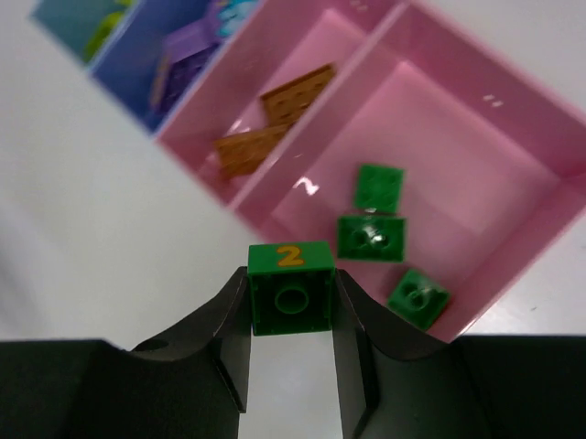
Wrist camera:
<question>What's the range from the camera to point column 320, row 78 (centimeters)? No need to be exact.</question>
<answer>~27cm</answer>
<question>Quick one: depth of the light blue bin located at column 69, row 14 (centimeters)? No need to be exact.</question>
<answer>~29cm</answer>
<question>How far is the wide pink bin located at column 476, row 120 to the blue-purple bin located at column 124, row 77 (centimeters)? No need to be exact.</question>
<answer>~27cm</answer>
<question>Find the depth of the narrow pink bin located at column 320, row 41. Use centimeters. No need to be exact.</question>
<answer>~28cm</answer>
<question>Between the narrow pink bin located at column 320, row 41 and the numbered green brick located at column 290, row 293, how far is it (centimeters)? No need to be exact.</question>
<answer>~23cm</answer>
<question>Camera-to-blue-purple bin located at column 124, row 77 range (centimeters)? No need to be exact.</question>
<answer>~28cm</answer>
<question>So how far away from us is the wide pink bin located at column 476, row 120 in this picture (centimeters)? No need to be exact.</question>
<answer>~26cm</answer>
